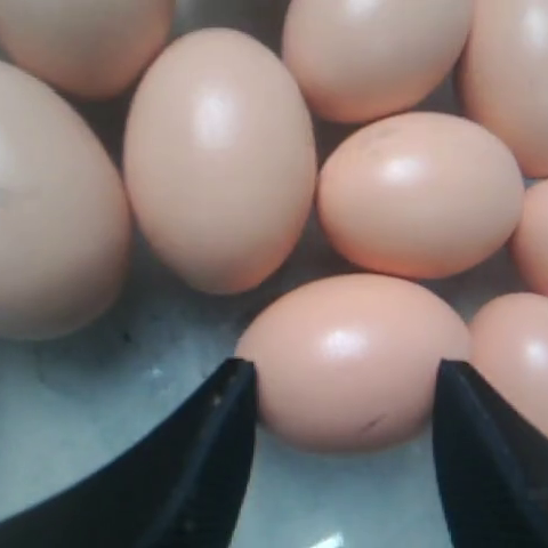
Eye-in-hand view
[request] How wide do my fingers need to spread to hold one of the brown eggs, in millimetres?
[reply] Around 48 mm across.
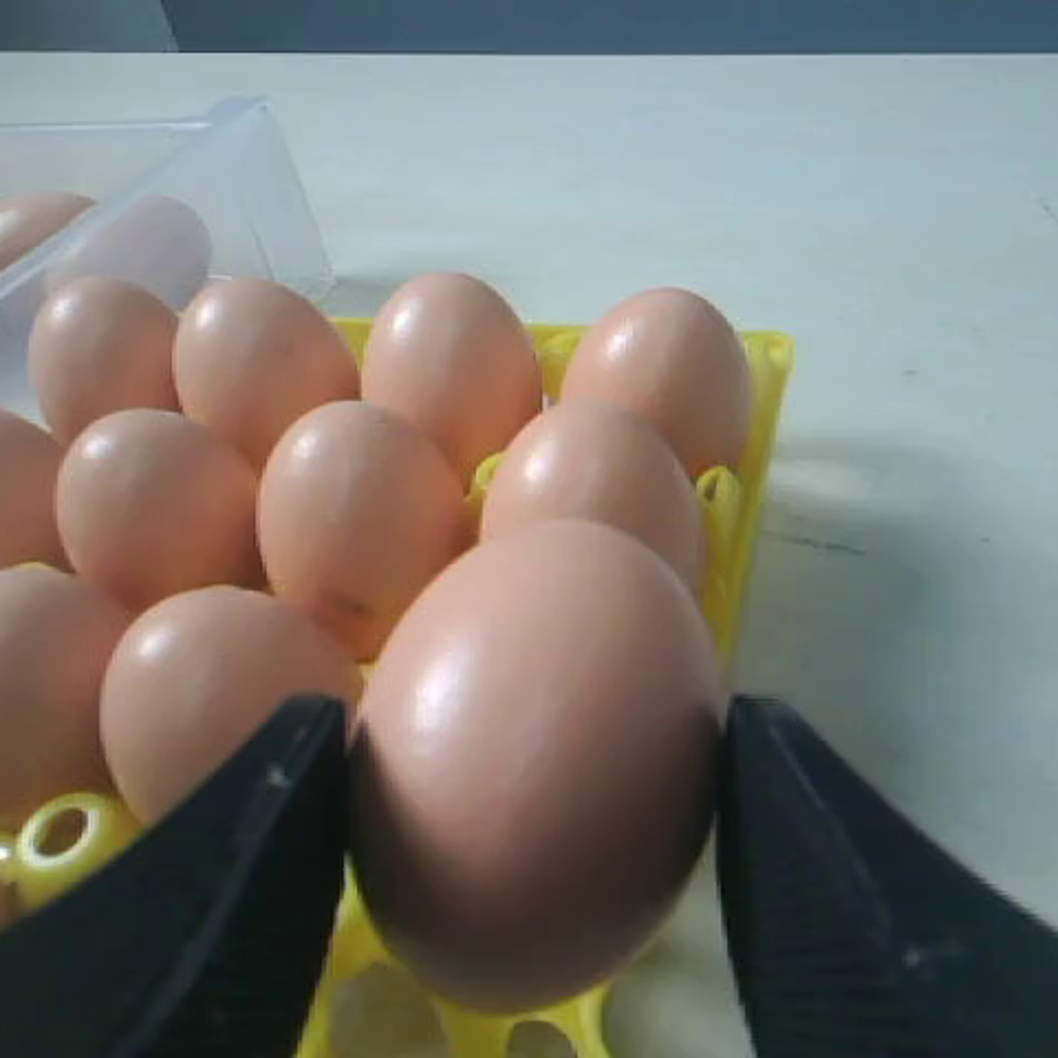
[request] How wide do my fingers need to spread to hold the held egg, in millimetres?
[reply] Around 37 mm across.
